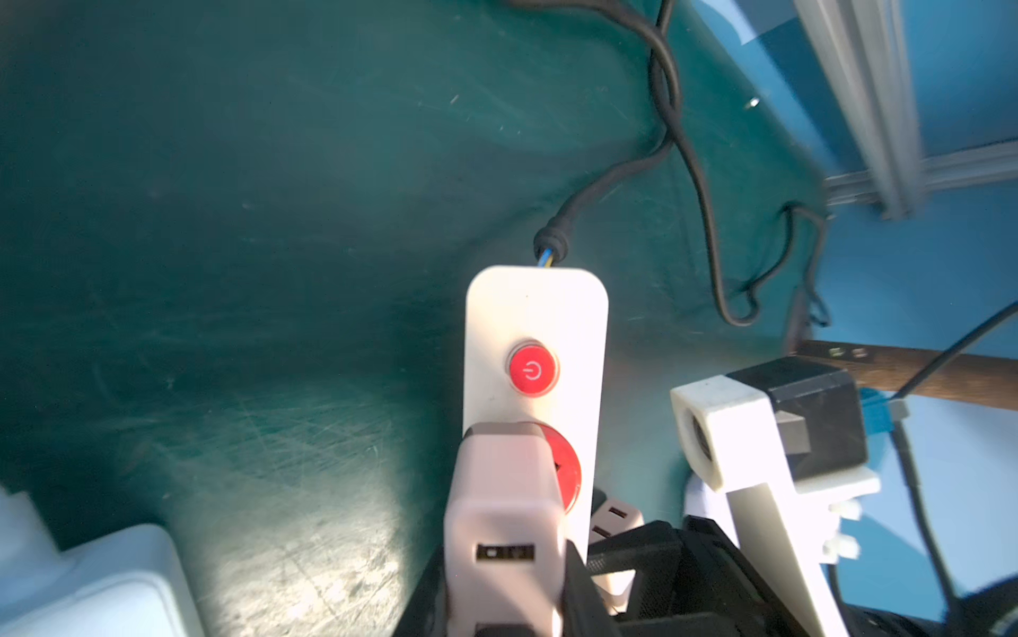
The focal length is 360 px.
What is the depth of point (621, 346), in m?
0.225
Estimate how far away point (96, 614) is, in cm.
7.3
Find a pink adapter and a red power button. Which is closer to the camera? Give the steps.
Pink adapter: pixel (505, 513), depth ≈ 6.6 cm
Red power button: pixel (533, 369), depth ≈ 10.1 cm
Depths: 6.6 < 10.1
Closer to the camera: pink adapter
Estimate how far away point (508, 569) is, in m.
0.066
